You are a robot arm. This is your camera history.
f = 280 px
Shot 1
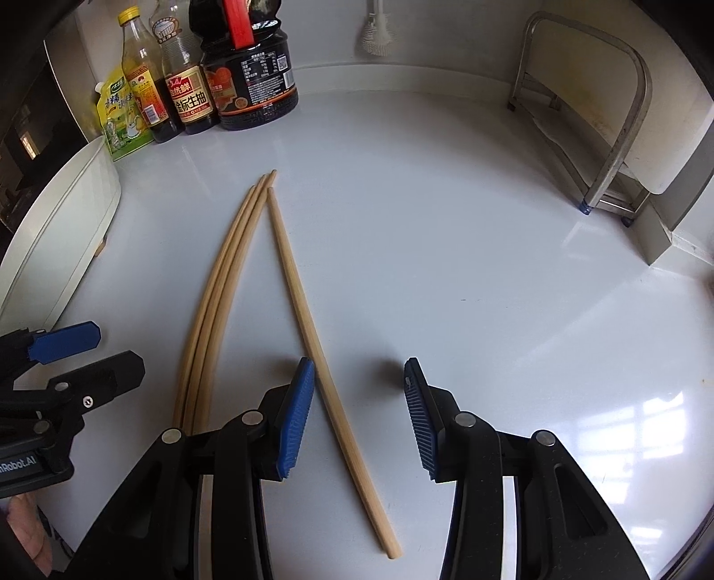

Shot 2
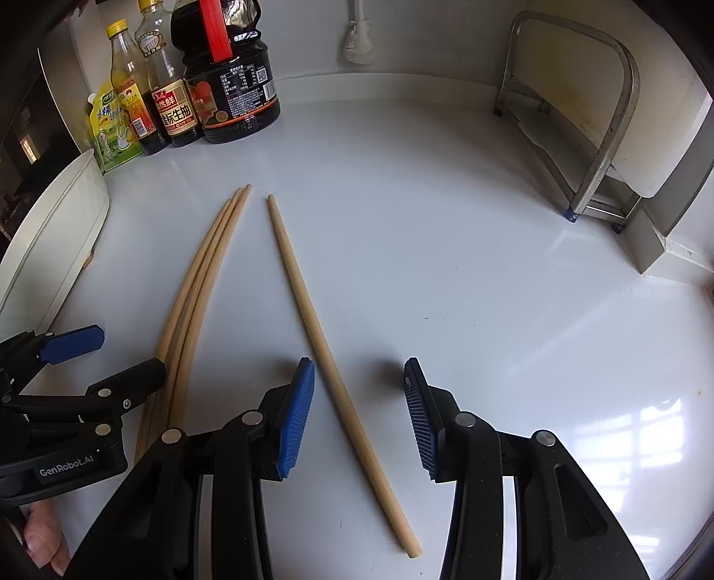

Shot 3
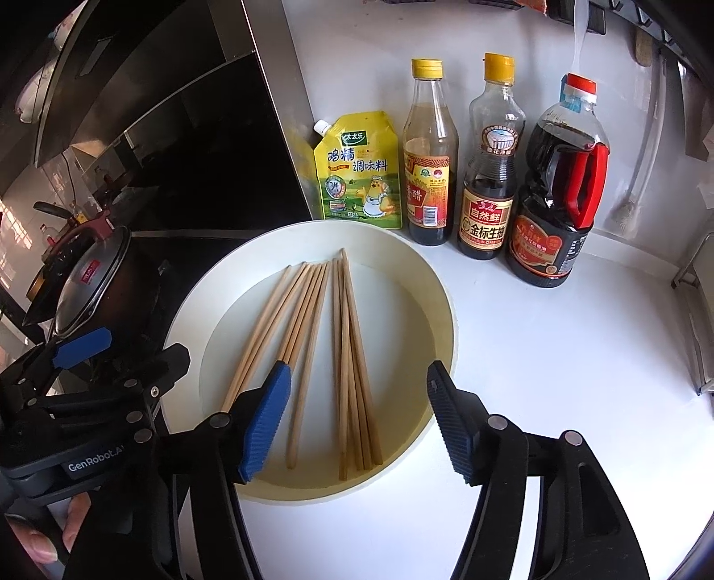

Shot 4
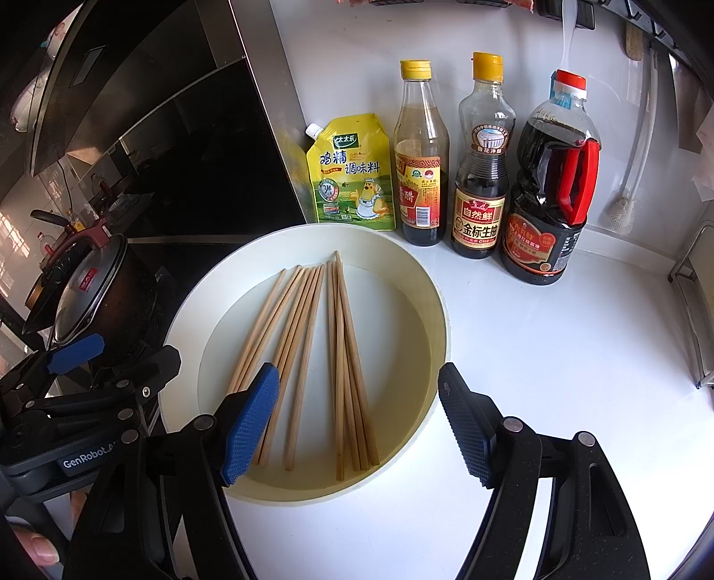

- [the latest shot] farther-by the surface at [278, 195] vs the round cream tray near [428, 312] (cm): 10.4
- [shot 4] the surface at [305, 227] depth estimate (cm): 30.4
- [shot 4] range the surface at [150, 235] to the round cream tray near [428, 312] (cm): 75.6
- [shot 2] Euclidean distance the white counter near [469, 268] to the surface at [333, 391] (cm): 10.3
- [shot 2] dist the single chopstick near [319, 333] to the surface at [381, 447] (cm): 6.3
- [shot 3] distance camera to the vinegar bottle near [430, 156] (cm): 25.3
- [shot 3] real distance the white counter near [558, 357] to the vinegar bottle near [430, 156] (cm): 26.0
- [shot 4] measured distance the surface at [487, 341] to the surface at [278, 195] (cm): 32.7
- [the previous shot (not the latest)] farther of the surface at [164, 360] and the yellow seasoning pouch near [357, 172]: yellow seasoning pouch near [357, 172]
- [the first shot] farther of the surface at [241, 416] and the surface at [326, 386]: surface at [326, 386]
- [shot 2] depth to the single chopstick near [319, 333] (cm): 13.5
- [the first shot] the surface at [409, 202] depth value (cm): 17.4
